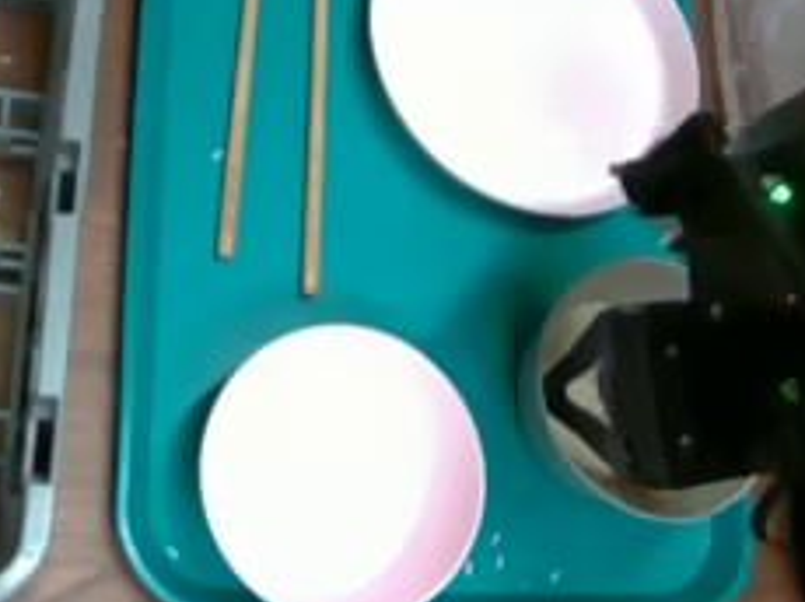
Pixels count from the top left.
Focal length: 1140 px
Estimate the distance from the camera to the pink bowl at pixel (341, 463).
(A) 48 cm
(B) 68 cm
A

Does the pink bowl at pixel (341, 463) measure less than 4.8 cm from side to side?
(A) Yes
(B) No
B

